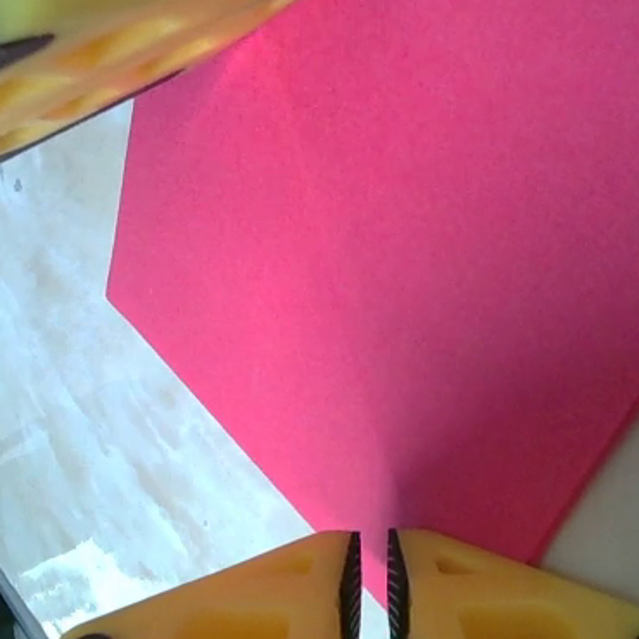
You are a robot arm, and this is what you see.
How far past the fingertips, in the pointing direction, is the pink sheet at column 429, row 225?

0.5 centimeters

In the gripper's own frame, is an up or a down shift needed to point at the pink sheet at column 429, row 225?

up

